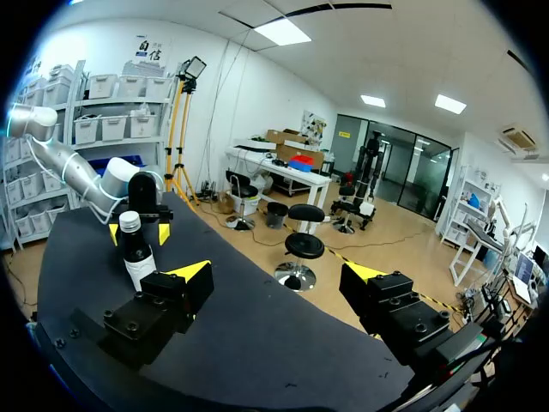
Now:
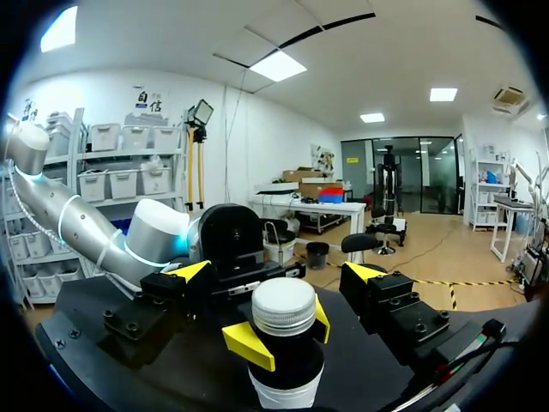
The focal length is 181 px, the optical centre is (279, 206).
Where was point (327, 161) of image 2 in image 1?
[317, 129]
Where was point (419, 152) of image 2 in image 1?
[413, 148]
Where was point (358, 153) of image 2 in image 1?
[351, 129]
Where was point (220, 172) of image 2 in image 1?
[205, 121]
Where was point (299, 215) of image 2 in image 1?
[273, 174]
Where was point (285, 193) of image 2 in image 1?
[260, 151]
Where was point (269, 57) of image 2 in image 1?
[275, 22]
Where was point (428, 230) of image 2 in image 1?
[396, 223]
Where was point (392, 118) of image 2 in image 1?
[393, 107]
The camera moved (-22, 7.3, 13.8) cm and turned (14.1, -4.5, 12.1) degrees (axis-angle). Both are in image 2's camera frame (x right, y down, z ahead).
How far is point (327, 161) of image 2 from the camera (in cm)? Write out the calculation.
In image 1: (317, 129)
Lens distortion: too large to triangulate
Estimated depth ~ 437.6 cm
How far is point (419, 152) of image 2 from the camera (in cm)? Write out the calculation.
In image 1: (413, 148)
Lens distortion: too large to triangulate
Estimated depth ~ 356.3 cm
